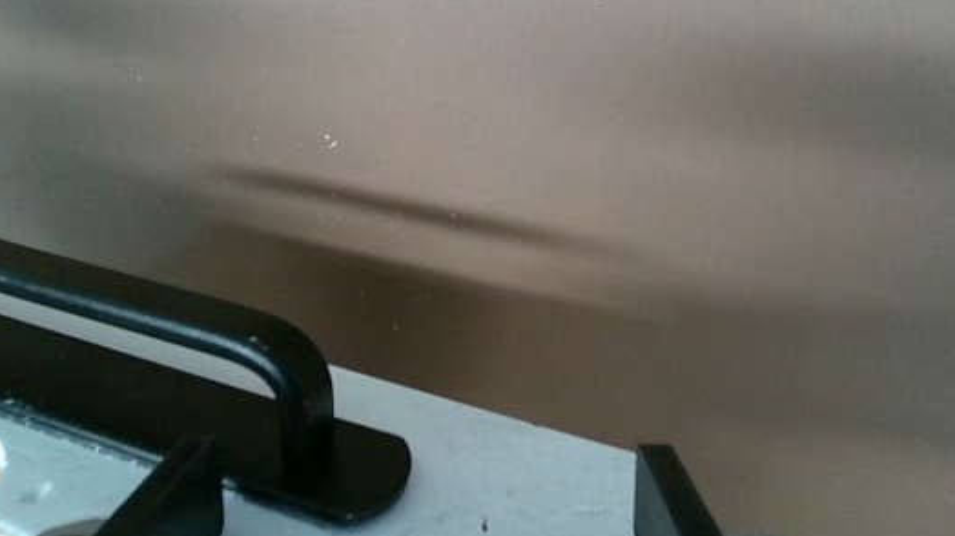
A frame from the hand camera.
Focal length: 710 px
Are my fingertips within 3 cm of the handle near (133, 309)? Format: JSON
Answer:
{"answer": false}
